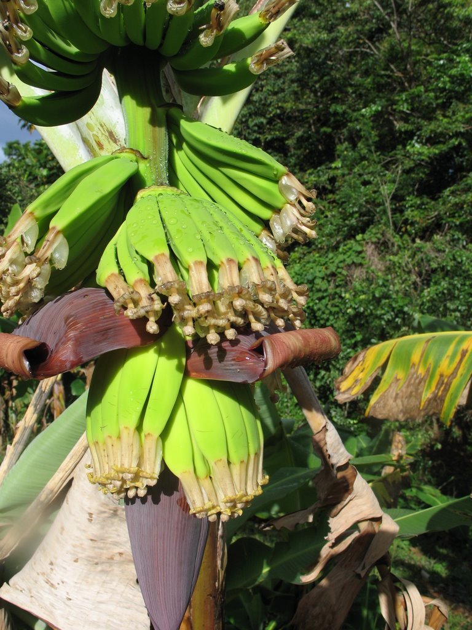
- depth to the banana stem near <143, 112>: 76 centimetres
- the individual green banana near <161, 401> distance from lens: 67 centimetres
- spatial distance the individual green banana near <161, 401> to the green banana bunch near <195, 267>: 13 centimetres
